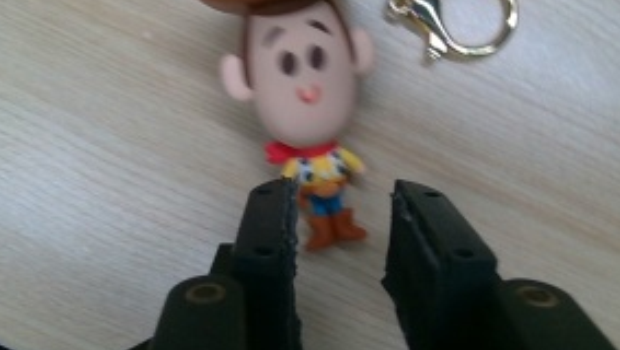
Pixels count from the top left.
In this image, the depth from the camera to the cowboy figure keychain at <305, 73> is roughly 0.11 metres.
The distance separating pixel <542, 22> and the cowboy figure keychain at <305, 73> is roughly 0.07 metres.
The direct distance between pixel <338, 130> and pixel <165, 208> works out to 0.06 metres.
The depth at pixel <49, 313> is 0.13 metres.
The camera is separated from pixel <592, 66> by 0.13 metres.
